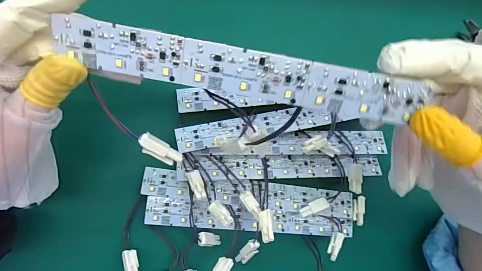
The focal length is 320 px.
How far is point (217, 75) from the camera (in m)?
0.16
